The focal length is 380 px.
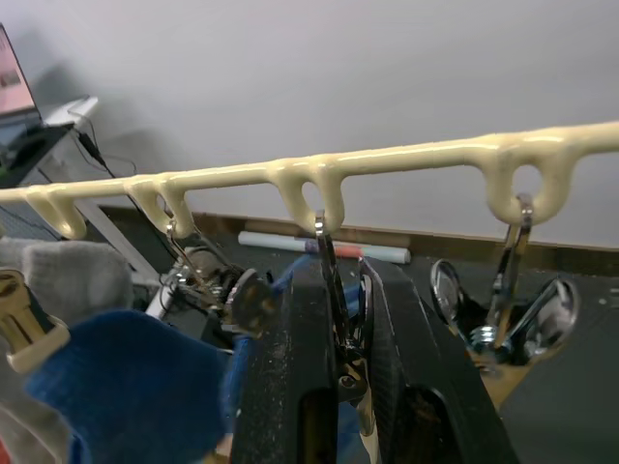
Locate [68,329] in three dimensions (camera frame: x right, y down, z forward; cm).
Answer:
(-10.6, 4.5, 16.4)

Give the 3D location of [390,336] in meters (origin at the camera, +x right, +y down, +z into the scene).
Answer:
(0.015, 0.020, 0.069)

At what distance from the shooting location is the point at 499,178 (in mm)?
85

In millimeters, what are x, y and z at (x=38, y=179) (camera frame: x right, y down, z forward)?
(-647, -116, 891)

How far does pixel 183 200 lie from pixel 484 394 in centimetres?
8.4

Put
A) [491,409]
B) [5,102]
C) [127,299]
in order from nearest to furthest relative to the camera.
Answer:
[491,409]
[127,299]
[5,102]

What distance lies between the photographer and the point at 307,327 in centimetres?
6.9

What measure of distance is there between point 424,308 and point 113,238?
3.826 feet

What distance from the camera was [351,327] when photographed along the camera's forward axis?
0.091 m

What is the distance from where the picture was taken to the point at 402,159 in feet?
0.285

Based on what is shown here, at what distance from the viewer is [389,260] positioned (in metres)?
1.114

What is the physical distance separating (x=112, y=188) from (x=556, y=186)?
0.122 metres

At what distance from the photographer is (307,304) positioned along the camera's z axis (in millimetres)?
75

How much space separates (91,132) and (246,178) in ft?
3.385

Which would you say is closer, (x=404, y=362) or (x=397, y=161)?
(x=404, y=362)

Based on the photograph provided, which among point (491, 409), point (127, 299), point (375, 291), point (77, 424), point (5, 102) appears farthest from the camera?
point (5, 102)

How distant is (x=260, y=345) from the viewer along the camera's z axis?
0.068 m

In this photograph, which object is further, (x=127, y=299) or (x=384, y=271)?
(x=127, y=299)

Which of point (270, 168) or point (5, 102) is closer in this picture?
point (270, 168)

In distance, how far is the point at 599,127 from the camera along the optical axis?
7.9cm

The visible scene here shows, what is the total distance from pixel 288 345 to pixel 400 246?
109.8cm

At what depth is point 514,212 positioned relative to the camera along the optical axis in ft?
0.295

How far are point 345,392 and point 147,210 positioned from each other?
7.4 cm
